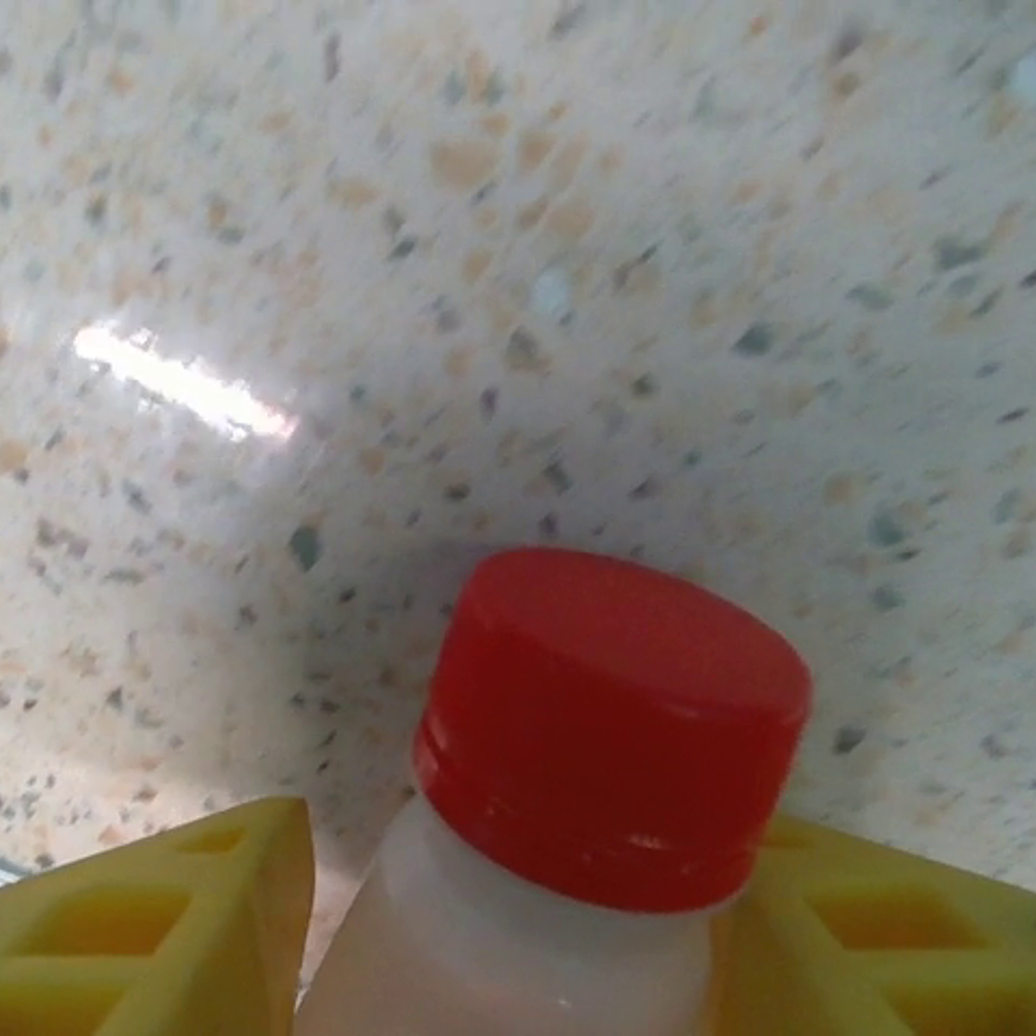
Prompt: Tell me how wide the red cap is.
Response: 2.9cm

Prompt: What's the distance to the red cap from the camera position?
Response: 6.2cm

